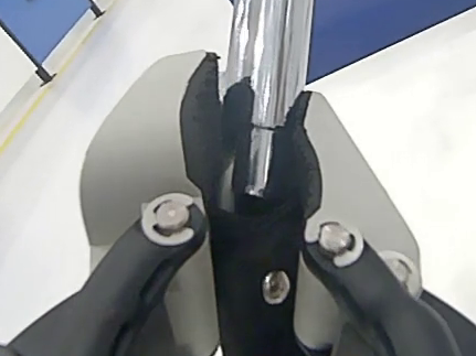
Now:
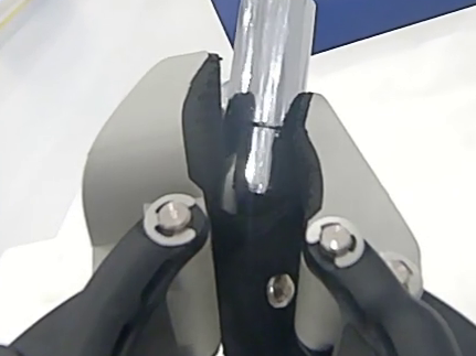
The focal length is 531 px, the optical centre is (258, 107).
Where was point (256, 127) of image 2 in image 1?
moved
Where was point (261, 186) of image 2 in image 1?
moved
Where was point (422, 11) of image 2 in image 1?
[452, 7]
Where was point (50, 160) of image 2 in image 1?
hidden
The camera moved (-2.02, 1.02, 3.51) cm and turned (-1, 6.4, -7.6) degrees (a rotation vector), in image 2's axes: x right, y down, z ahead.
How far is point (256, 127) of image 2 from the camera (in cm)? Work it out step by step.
Match in image 1: it moved, so can't triangulate
Estimated depth: about 12.6 cm
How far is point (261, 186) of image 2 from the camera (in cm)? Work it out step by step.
Match in image 1: it moved, so can't triangulate
Estimated depth: about 12.0 cm
